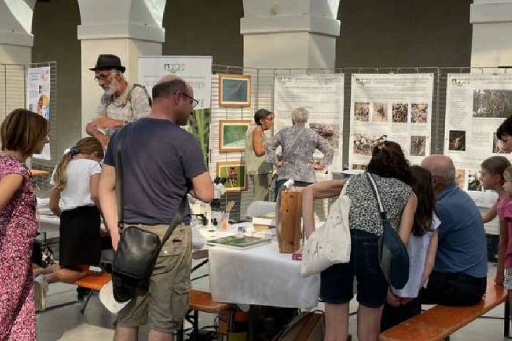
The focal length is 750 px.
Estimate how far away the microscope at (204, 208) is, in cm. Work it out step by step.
Endpoints: (216, 177), (215, 225)
True span ≈ 31.1 cm
Span in the image = √((216 − 215)² + (225 − 177)²) = 48 px
Distance = focal length × true span / span in the image = 750 × 31.1 / 48 = 485.9 cm
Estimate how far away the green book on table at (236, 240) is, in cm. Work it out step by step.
Endpoints: (208, 241), (270, 241)
True span ≈ 34.0 cm
Span in the image = 270 − 208 = 62 px
Distance = focal length × true span / span in the image = 750 × 34.0 / 62 = 411.3 cm
